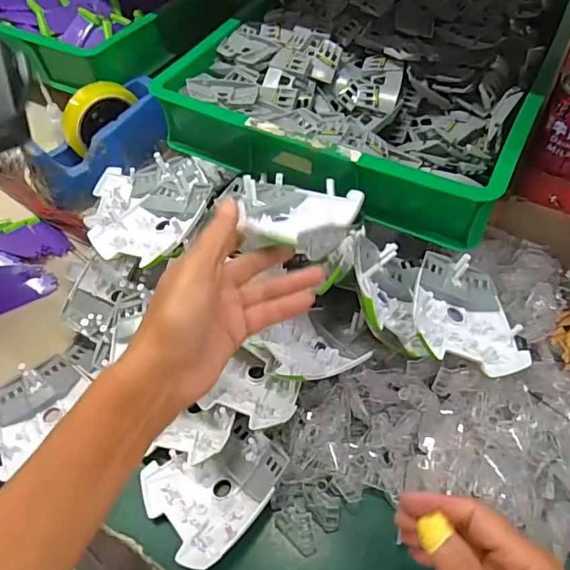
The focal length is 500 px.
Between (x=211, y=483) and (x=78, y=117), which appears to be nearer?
(x=211, y=483)

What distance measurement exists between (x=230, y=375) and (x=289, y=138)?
22.6 centimetres

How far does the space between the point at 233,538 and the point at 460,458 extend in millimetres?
188

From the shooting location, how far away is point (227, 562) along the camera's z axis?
411mm

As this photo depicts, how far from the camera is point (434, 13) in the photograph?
58.2 cm

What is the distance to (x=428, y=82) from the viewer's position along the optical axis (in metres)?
0.531

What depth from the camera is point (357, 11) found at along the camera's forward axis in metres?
0.561

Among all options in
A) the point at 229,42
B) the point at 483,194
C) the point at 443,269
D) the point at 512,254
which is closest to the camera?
the point at 483,194

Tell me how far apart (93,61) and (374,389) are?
1.776 ft

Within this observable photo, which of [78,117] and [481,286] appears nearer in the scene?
[481,286]

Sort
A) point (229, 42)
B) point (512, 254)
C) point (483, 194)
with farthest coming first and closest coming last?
point (229, 42), point (512, 254), point (483, 194)

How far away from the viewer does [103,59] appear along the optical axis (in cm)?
65.0

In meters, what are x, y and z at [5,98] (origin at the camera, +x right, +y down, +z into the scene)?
(-0.232, -0.155, 0.407)

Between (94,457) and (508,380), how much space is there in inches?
12.86

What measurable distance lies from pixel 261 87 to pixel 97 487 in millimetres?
417

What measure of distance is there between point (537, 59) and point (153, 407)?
0.505 meters

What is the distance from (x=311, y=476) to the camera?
1.399ft

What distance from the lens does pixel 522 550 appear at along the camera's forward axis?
0.287 meters

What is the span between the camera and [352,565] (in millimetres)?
408

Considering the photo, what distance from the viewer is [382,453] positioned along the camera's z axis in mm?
429

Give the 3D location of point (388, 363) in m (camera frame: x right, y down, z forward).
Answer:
(0.095, 0.071, 0.464)

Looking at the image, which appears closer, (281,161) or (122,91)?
(281,161)

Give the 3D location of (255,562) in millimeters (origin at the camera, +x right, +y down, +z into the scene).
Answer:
(-23, 221, 413)
